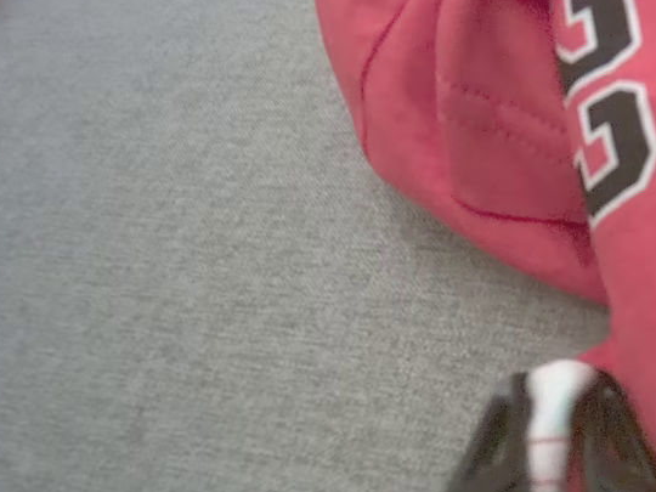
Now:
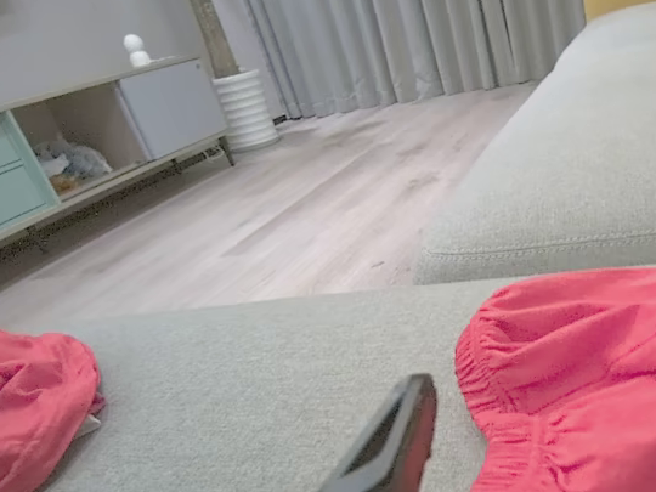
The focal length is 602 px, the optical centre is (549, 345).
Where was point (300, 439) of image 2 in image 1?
[241, 16]
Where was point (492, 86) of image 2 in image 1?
out of view
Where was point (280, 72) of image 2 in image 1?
out of view
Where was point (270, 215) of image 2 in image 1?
out of view
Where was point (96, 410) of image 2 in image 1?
out of view
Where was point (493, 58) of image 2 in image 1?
out of view
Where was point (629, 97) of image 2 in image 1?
out of view
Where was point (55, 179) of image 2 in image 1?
out of view
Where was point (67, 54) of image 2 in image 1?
out of view
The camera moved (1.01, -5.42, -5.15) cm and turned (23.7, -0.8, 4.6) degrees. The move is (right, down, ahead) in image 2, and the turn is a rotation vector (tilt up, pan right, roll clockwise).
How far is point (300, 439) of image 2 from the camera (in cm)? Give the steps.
Match in image 1: (241, 16)
Lens distortion: small
Corrected for the turn = (241, 16) rotated by (-23.7, 0.8, -4.6) degrees = (272, 315)
Shift in y = 315 - 439 = -124 px
Pixels from centre = 315 - 345 = -30 px
Depth = (focal length * move down - pixels from centre * move ahead) / shift = (602 * (-5.42) - (-30) * (-5.15)) / (-124) = (-3262.84 - 154.5) / (-124) = -3417.34 / (-124) = 27.6 cm
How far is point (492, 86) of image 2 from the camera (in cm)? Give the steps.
Match in image 1: out of view, so can't triangulate
Estimated depth: about 349.8 cm
